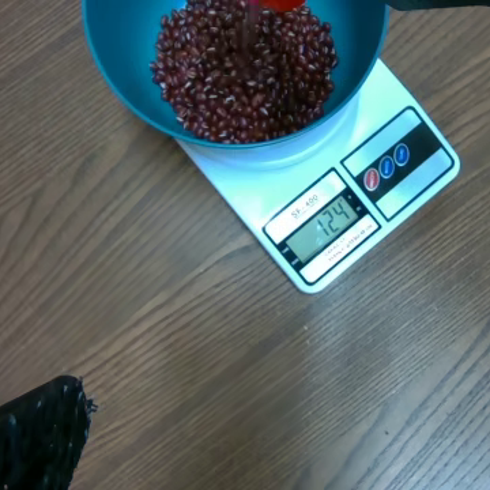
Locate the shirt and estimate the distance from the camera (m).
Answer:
Can't see any shirt
